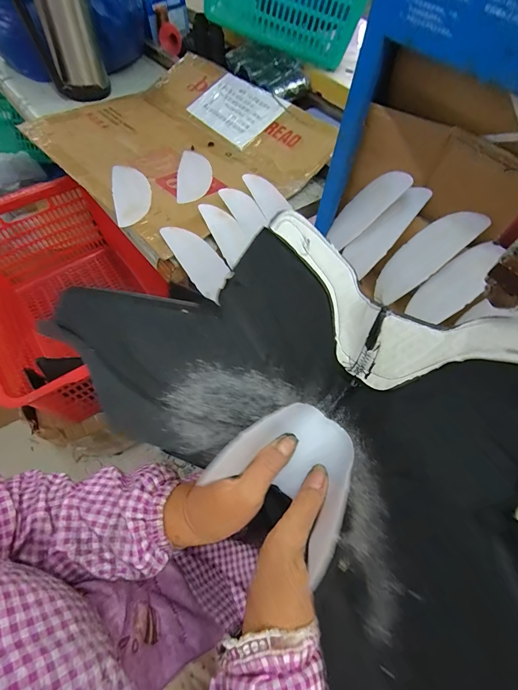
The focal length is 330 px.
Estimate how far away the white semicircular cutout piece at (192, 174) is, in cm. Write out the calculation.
Endpoints: (191, 150), (191, 202)
True size ≈ 10.2 cm
Apparent size = 202 − 150 = 52 px
Distance = focal length × true size ÷ apparent size = 330 × 10.2 ÷ 52 = 64.7 cm
